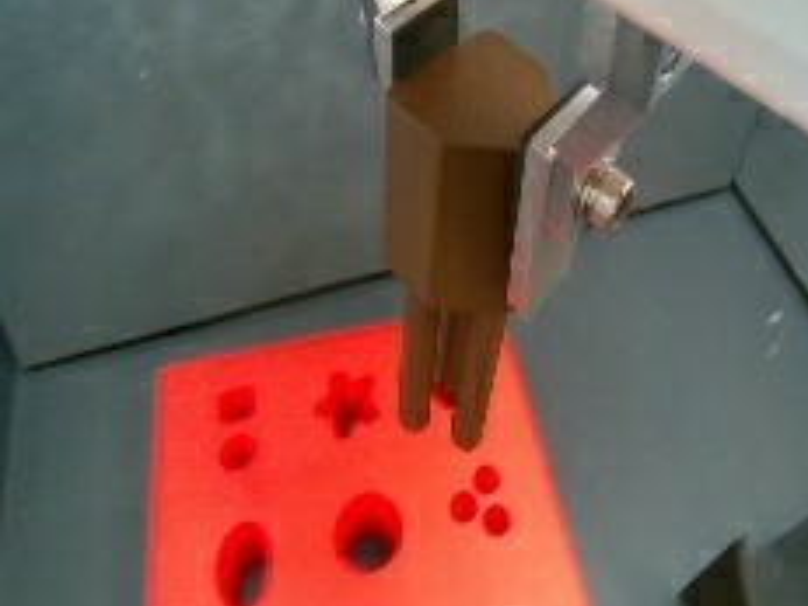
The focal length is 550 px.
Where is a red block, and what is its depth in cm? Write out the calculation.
Location: (351, 579)
Endpoints: (148, 548), (571, 548)
Apparent span = 571 - 148 = 423 px
Actual span ≈ 23.5 cm
Distance from the camera = focal length × actual span / apparent span = 550 × 23.5 / 423 = 30.6 cm
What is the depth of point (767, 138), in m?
0.525
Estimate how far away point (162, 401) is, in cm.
33.6
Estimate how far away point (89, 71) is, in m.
0.373
